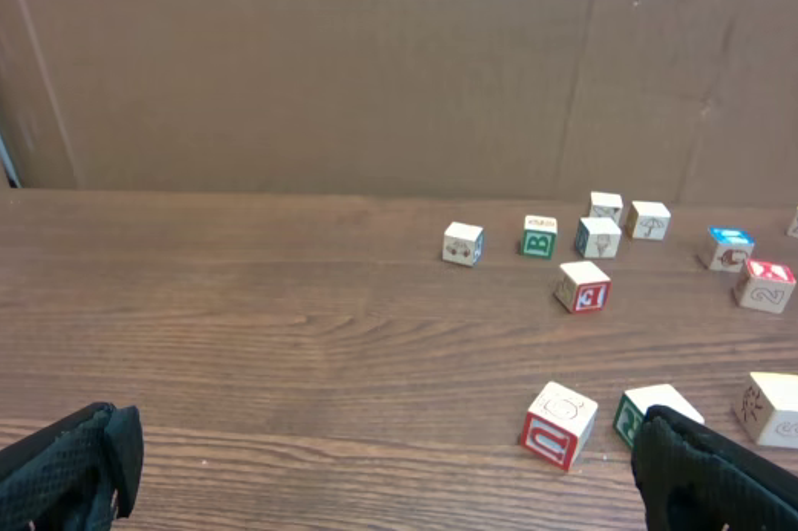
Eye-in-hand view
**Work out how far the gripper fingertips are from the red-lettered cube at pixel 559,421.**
Something like 21.3 cm.

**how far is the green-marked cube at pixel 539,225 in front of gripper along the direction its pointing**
Roughly 37.3 cm.

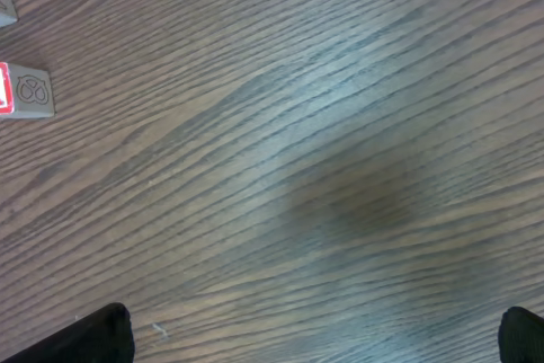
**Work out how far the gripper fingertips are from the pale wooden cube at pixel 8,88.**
Something like 24.2 cm.

